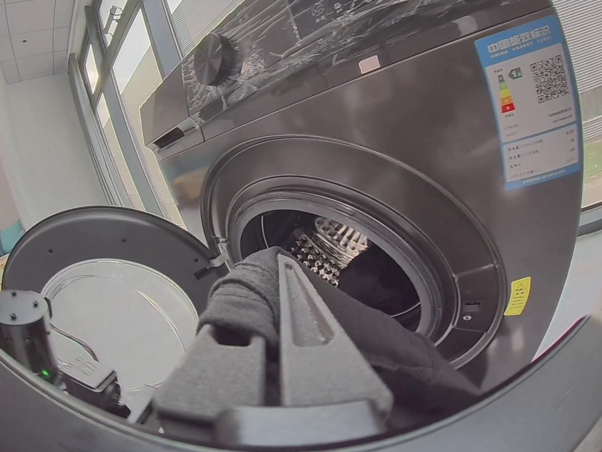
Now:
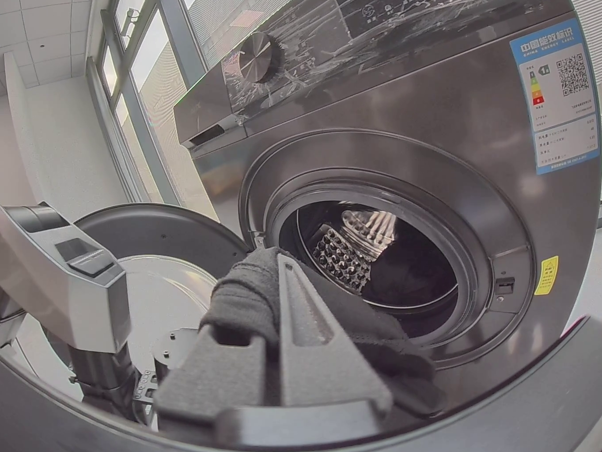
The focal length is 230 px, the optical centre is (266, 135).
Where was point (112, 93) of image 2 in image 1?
[93, 91]
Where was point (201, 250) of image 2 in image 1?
[162, 255]
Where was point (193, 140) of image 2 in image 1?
[156, 143]
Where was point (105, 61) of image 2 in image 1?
[87, 59]
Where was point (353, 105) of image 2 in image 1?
[303, 110]
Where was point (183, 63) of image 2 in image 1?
[162, 62]
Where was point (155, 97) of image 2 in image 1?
[137, 98]
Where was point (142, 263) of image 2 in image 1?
[104, 267]
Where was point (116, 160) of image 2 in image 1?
[96, 160]
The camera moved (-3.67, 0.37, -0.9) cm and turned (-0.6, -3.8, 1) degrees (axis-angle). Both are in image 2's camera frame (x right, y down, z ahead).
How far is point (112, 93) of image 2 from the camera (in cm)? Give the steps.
Match in image 1: (93, 91)
Lens distortion: too large to triangulate
Depth by eye ≈ 304.0 cm
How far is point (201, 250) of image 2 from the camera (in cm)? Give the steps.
Match in image 1: (162, 255)
Lens distortion: too large to triangulate
Depth by eye ≈ 35.8 cm
